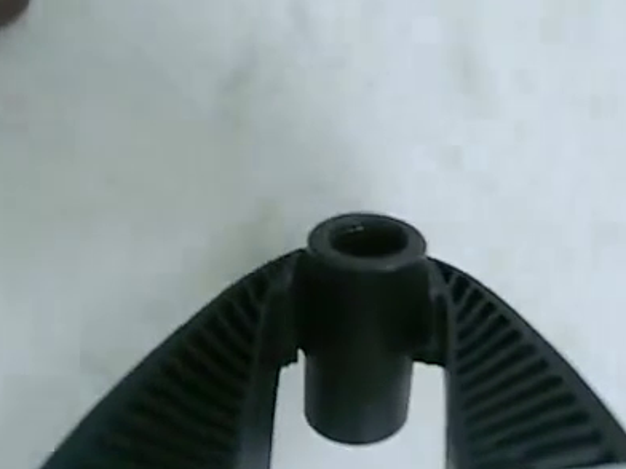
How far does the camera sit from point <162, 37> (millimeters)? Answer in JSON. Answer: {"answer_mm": 144}
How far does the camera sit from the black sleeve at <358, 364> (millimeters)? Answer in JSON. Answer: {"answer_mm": 121}
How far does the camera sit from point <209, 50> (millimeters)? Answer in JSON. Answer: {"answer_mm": 145}
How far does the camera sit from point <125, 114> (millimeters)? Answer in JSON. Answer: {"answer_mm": 146}
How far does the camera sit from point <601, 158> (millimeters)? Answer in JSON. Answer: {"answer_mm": 152}
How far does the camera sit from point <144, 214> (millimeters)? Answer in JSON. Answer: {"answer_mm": 151}
